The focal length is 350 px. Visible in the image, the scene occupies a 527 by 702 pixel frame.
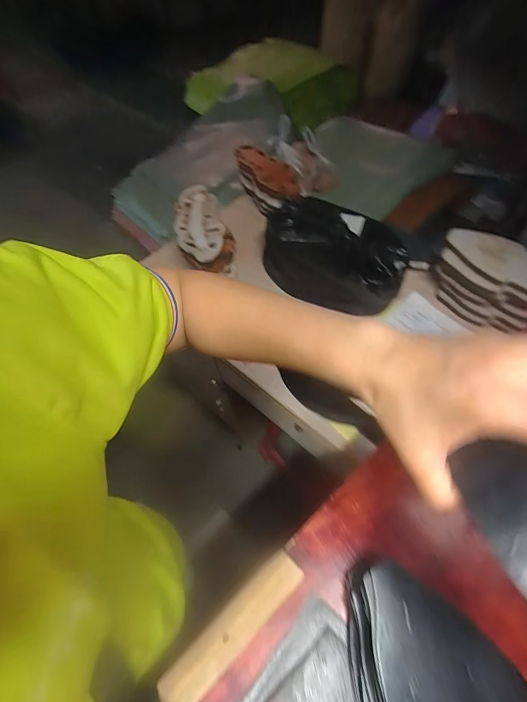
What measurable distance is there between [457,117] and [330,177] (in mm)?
668

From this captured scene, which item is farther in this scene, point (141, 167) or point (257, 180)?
point (141, 167)

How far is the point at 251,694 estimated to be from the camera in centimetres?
29.8

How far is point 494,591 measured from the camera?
1.118 ft

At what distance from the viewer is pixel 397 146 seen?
136.4cm

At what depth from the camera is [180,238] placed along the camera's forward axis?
30.50 inches

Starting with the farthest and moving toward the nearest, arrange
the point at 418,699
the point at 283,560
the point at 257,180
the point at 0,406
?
1. the point at 257,180
2. the point at 283,560
3. the point at 418,699
4. the point at 0,406

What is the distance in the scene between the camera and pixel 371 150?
4.289 ft

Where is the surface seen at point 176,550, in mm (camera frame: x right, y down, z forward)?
(-112, 257, 445)

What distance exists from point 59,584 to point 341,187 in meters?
1.358

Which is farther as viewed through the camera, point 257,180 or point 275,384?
point 257,180

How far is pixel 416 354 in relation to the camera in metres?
0.216

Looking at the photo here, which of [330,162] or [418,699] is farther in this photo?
[330,162]

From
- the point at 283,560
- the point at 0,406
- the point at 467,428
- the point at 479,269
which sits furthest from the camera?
the point at 479,269

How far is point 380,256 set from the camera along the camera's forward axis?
0.722m

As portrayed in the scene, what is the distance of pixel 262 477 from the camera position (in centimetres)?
133.6

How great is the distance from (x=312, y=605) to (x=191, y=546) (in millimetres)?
939

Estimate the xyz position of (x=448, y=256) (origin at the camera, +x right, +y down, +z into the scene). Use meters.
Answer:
(0.373, -0.191, 0.701)

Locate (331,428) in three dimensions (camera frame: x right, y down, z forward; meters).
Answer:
(0.127, 0.145, 0.647)

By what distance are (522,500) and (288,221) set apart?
677mm

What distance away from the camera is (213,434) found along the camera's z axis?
139.2 centimetres

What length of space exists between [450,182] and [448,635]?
143.4cm

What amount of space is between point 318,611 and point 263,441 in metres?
1.023
